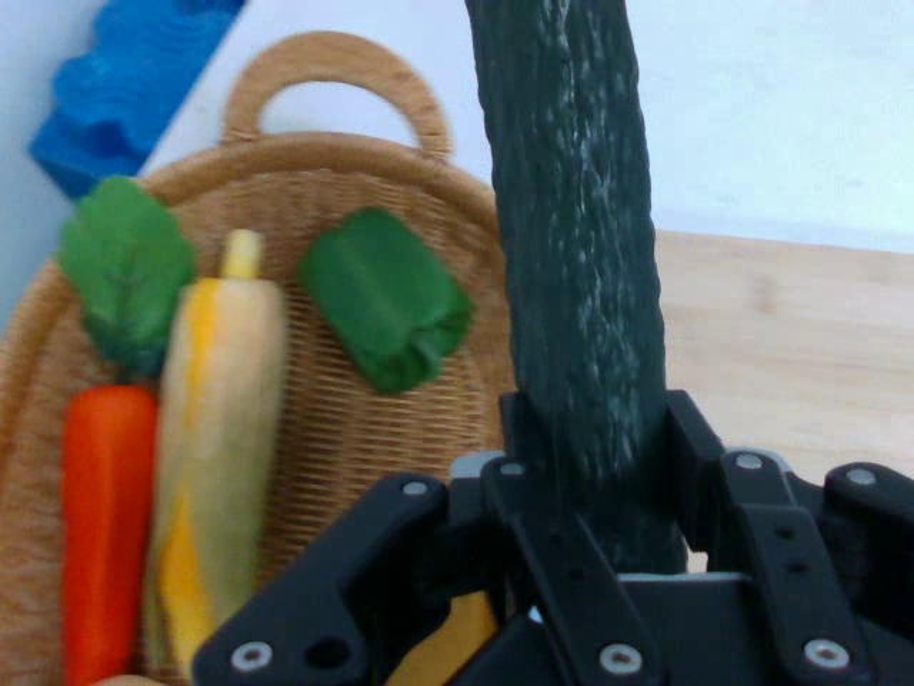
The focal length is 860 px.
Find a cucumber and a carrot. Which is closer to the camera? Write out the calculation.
Cucumber: at (579, 257), depth ≈ 16.9 cm
Carrot: at (103, 530), depth ≈ 39.1 cm
Depths: 16.9 < 39.1
Closer: cucumber
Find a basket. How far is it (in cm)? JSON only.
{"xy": [457, 227], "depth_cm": 43.6}
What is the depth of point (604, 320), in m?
0.17
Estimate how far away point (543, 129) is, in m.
0.17
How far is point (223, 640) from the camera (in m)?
0.10
